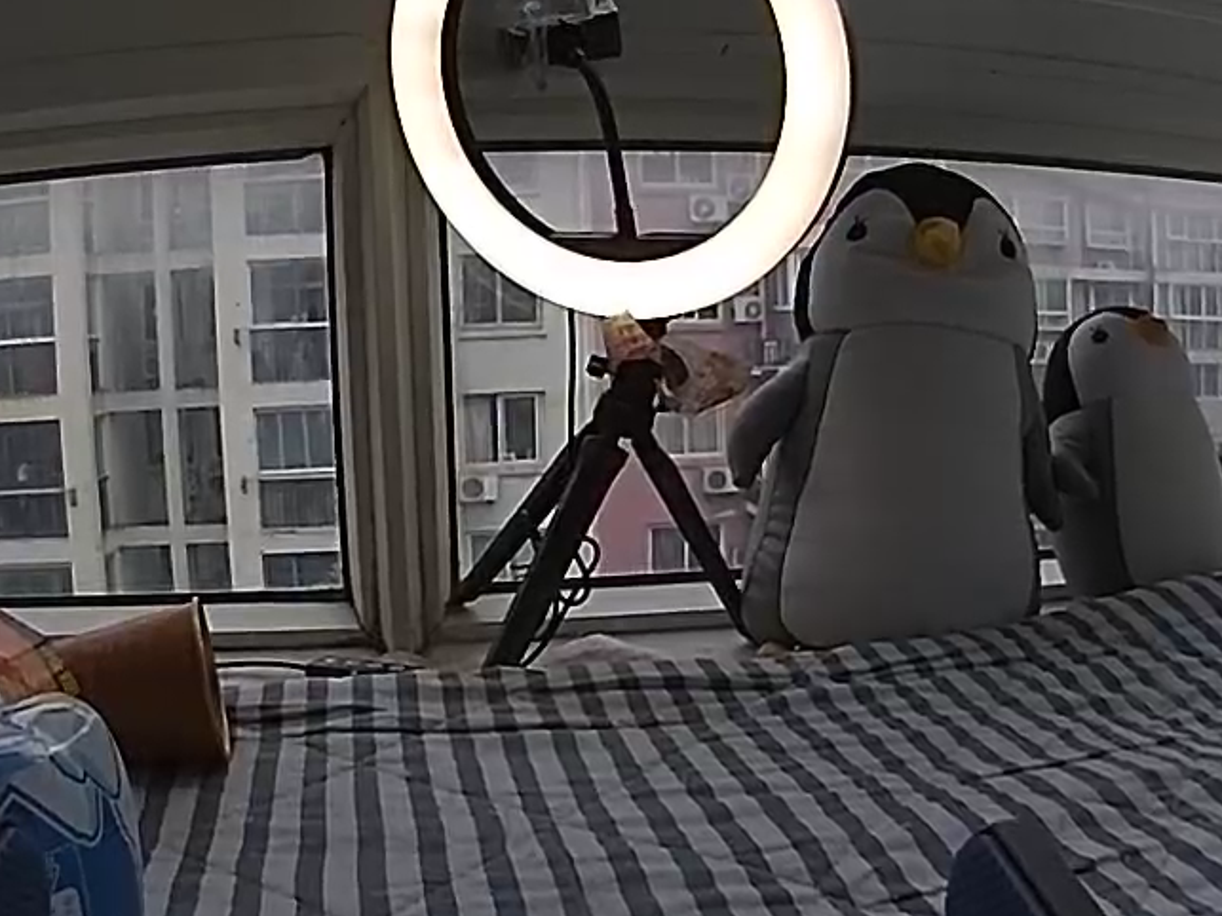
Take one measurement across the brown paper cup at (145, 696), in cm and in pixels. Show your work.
Real span ~ 6.3 cm
Endpoints: (125, 621), (165, 766)
Span in pixels = sqrt((165 - 125)**2 + (766 - 621)**2) = 150 px
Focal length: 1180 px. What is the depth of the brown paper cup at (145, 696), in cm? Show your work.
Depth = focal length * real span / span in pixels = 1180 * 6.3 / 150 = 49.6 cm
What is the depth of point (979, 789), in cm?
41.8
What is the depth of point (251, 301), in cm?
72.5
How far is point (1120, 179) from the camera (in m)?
0.738
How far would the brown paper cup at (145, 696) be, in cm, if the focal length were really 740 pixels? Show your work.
Depth = focal length * real span / span in pixels = 740 * 6.3 / 150 = 31.1 cm
